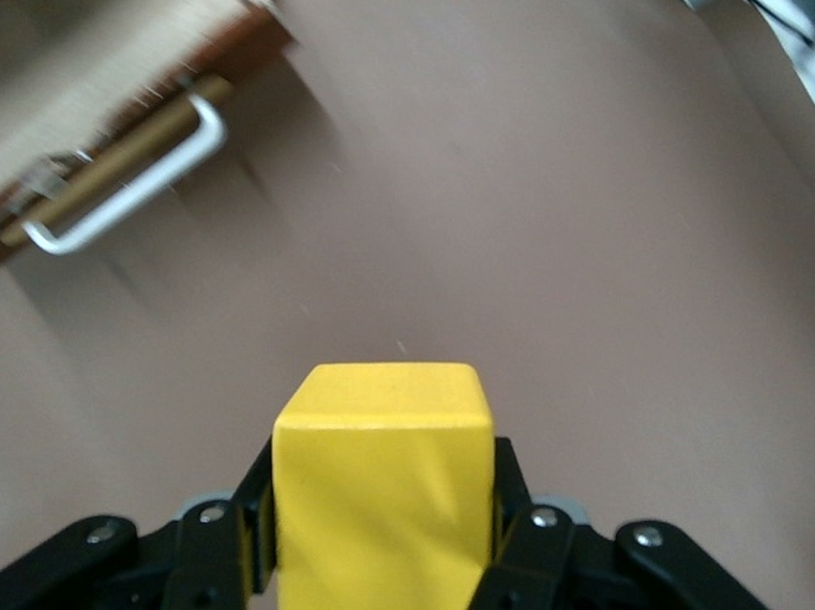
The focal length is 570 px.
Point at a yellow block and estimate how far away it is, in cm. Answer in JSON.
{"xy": [381, 445], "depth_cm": 13.2}
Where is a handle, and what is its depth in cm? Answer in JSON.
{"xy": [209, 138], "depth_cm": 41.0}
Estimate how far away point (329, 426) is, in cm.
13.3
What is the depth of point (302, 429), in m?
0.132
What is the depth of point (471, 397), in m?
0.150
